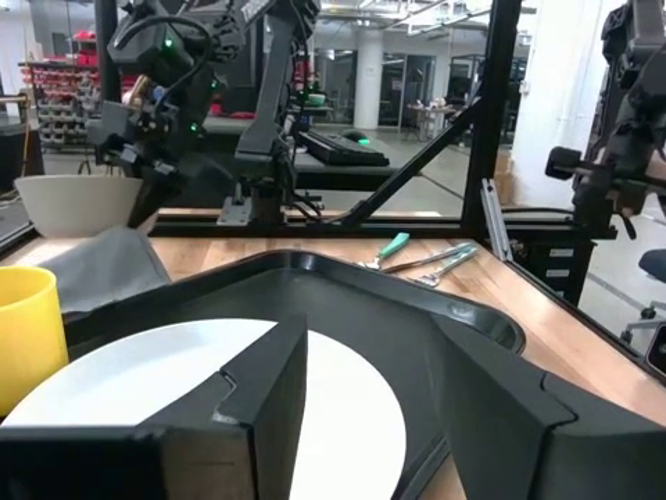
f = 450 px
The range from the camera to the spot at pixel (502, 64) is 0.701 m.
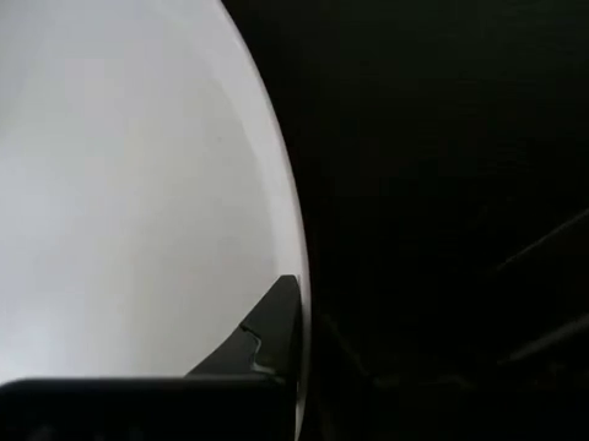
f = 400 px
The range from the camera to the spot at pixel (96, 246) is 0.162 m.
